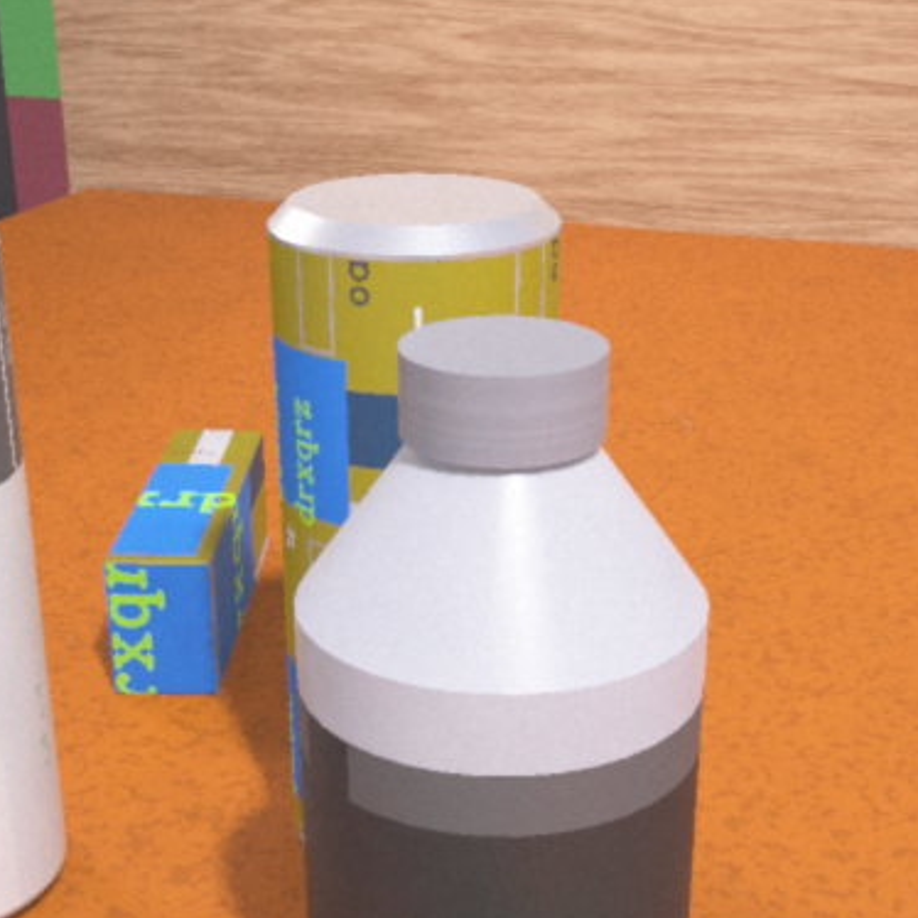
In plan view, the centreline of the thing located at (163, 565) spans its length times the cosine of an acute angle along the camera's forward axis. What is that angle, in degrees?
2°.
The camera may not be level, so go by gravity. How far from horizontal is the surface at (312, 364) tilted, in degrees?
90°.
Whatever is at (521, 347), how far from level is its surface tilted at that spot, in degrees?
0°.
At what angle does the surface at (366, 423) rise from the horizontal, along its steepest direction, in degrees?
90°.
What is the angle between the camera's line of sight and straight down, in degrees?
69°.
